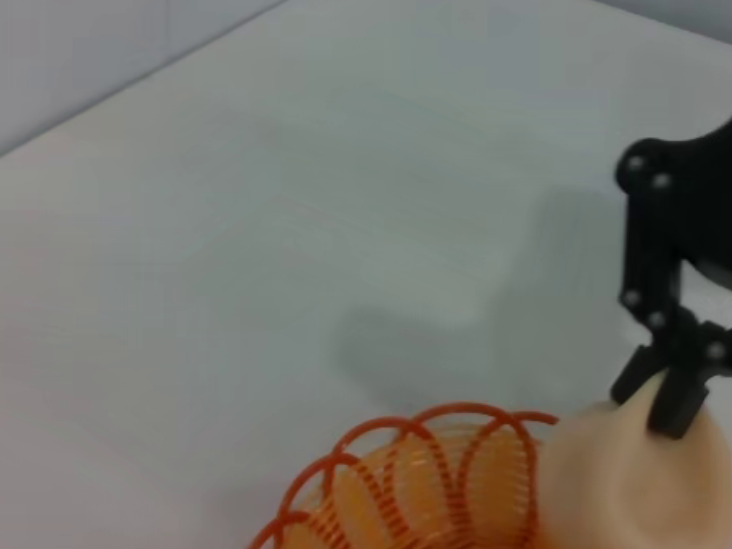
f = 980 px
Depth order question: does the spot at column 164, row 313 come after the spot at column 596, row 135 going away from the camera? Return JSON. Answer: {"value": false}
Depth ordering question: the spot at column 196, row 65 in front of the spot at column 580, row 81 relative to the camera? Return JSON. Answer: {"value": true}
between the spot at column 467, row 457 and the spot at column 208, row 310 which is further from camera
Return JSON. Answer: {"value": "spot at column 208, row 310"}
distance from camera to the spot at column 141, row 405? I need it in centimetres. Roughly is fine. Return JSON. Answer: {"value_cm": 39}
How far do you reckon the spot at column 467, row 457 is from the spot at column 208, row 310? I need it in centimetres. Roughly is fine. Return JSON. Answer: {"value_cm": 15}
